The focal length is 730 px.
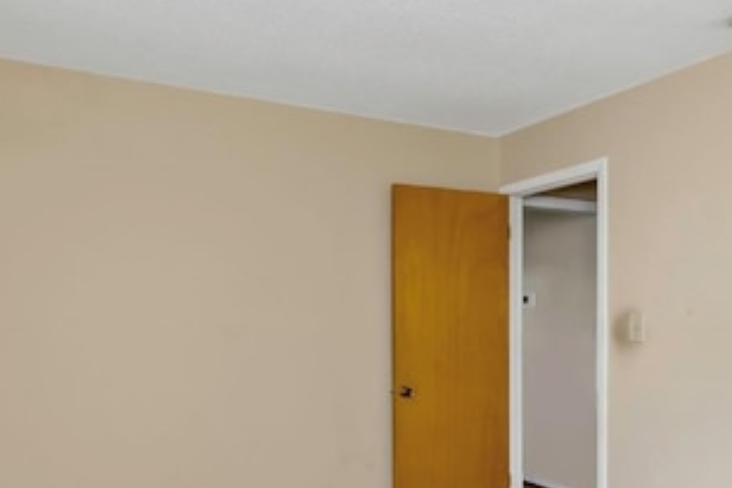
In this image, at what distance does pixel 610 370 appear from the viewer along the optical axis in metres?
3.63

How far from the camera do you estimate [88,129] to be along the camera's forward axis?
365 cm

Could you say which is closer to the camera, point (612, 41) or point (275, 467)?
point (612, 41)

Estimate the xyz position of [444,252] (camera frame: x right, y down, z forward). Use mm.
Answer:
(475, 59, 4335)

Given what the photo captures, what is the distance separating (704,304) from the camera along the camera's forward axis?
3139 millimetres

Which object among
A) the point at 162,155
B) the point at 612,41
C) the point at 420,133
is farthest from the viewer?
the point at 420,133

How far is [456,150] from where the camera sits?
4580 millimetres

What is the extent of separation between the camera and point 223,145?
392 cm

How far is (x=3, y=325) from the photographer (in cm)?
340

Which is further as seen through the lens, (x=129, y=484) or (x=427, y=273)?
(x=427, y=273)

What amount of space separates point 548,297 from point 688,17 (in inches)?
122

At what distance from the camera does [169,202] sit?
3769mm

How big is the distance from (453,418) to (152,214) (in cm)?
201

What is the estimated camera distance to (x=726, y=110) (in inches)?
123

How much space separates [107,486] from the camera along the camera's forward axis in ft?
11.5

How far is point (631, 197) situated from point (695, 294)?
2.07 ft

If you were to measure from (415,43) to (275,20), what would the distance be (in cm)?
59

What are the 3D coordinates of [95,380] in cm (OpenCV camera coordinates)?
(-125, 65, 354)

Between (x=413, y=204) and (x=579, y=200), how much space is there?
159 cm

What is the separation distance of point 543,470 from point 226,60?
388 centimetres

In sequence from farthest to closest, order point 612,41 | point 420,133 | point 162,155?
point 420,133 → point 162,155 → point 612,41

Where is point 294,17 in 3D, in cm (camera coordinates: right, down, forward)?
(-25, -85, 296)
